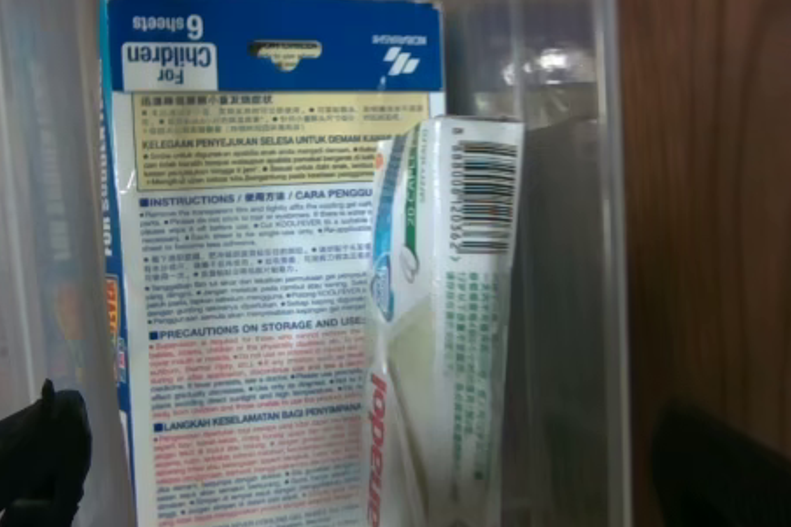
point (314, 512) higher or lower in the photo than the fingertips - Lower
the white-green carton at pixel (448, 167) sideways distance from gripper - Right 2 cm
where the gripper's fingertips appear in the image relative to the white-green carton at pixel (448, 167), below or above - Below
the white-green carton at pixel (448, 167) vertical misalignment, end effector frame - Up 3 cm
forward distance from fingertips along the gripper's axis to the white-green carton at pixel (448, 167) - 5 cm
